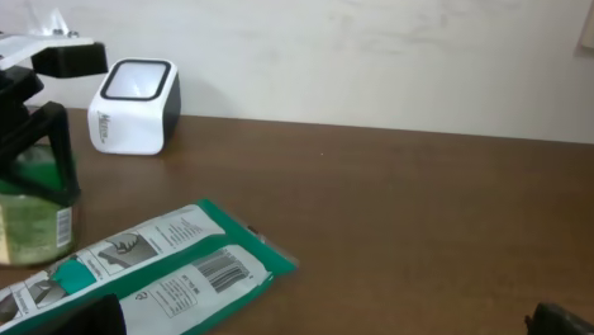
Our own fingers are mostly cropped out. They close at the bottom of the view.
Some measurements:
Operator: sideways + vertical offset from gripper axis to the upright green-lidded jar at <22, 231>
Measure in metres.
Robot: Left 0.21 m and down 0.09 m.
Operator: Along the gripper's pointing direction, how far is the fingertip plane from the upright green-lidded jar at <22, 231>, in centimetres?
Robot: 18 cm.
